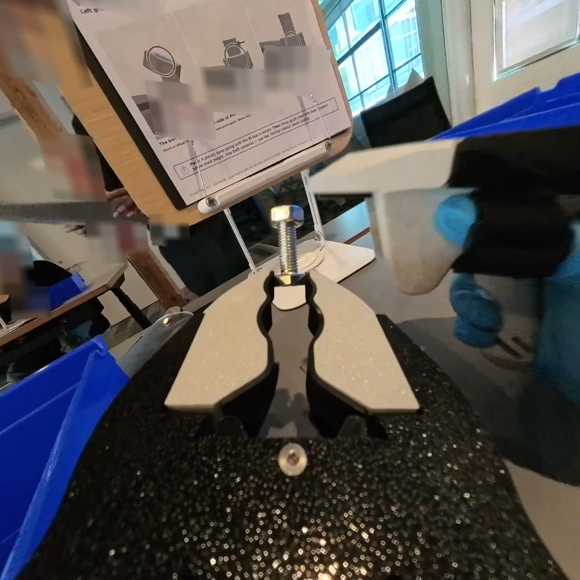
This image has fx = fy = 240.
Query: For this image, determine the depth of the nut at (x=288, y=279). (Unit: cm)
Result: In this image, the depth of the nut at (x=288, y=279) is roughly 12.2 cm.
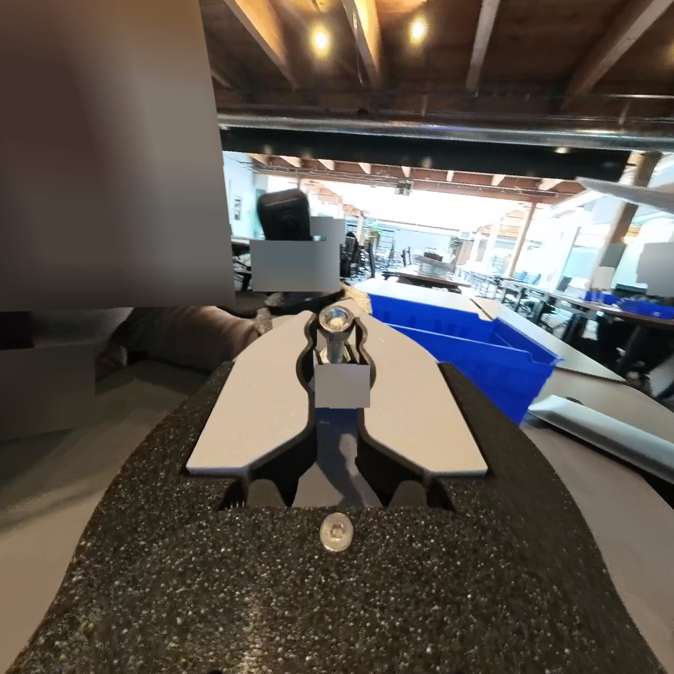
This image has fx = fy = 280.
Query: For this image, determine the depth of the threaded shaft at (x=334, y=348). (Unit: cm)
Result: In this image, the depth of the threaded shaft at (x=334, y=348) is roughly 14.2 cm.
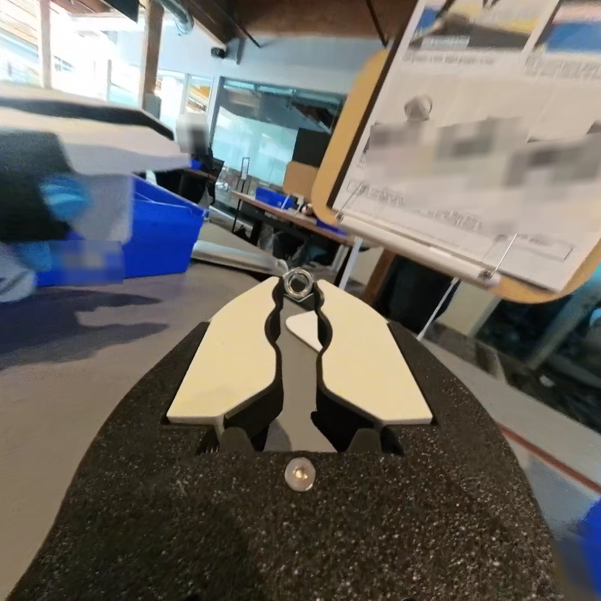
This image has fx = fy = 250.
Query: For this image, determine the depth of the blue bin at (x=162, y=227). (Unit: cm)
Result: In this image, the depth of the blue bin at (x=162, y=227) is roughly 32.2 cm.
